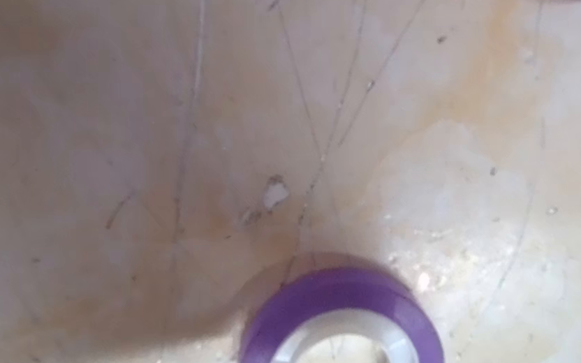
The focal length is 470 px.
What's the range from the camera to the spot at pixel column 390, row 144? 11.0cm
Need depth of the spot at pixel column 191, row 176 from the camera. 10.9cm
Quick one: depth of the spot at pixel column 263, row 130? 10.7cm
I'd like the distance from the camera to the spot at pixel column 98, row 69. 10.2cm
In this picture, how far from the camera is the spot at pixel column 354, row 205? 11.3cm
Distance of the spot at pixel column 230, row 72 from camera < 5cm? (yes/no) No
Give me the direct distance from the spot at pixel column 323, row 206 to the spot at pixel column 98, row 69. 5.6cm
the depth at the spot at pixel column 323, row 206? 11.3cm
